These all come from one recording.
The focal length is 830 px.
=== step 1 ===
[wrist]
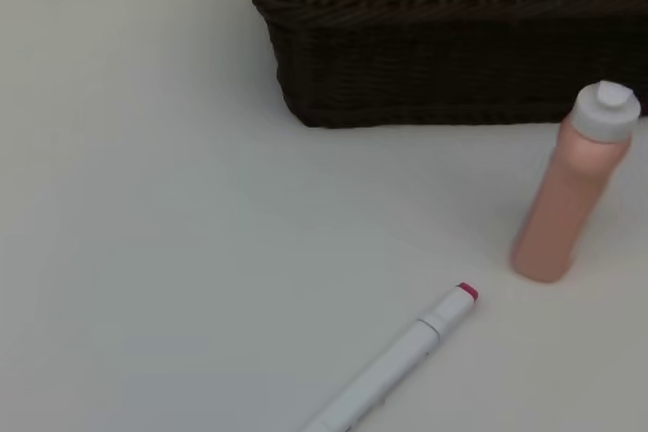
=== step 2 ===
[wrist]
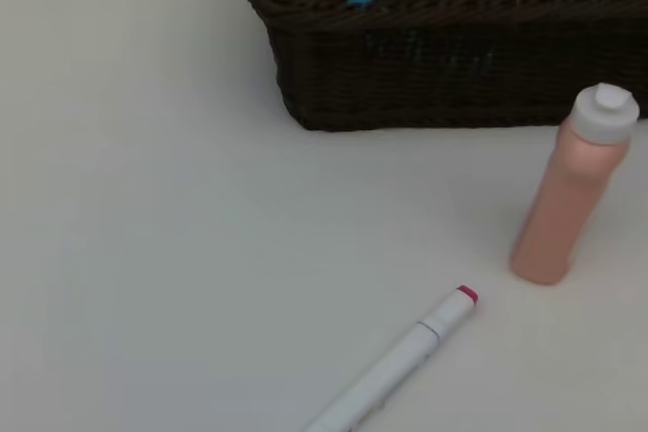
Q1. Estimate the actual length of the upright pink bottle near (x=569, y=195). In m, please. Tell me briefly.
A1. Roughly 0.113 m at its longest.

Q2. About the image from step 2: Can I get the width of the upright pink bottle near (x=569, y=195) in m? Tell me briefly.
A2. Maybe 0.030 m.

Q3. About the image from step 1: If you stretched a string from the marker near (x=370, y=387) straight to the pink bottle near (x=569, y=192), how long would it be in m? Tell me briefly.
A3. They're about 0.125 m apart.

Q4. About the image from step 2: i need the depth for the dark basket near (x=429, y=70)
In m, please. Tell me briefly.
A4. Estimated at 0.487 m.

